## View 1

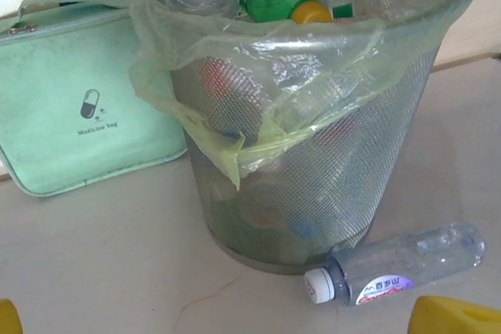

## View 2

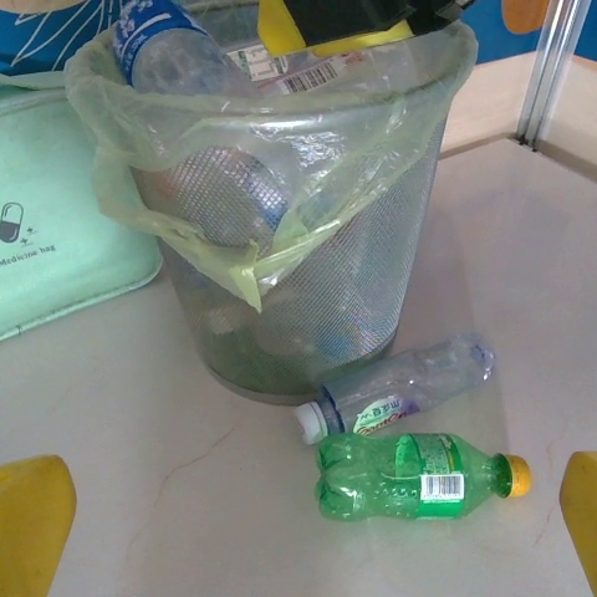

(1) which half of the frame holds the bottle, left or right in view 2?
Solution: right
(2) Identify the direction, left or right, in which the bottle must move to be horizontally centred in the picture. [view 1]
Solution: left
